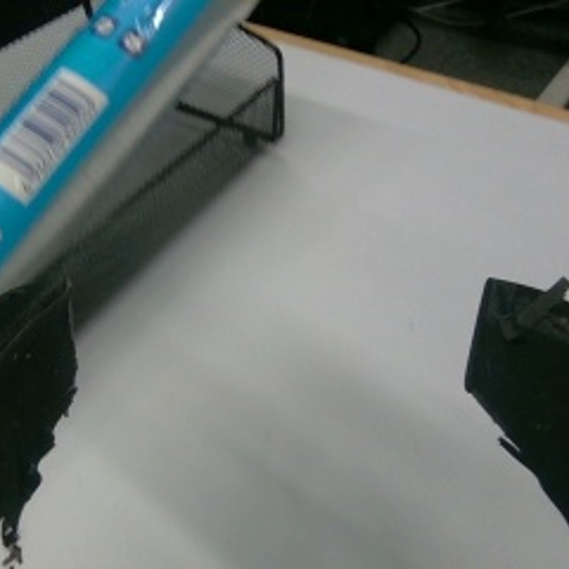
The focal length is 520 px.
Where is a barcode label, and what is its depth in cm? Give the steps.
Location: (29, 150)
Endpoints: (1, 187), (86, 82)
Size in pixels = sqrt((86 - 1)^2 + (187 - 82)^2) = 135 px
Real size ≈ 6.0 cm
Distance = focal length * real size / size in pixels = 520 * 6.0 / 135 = 23.1 cm
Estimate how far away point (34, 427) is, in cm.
8.0
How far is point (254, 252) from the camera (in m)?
0.31
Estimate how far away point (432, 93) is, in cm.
39.0
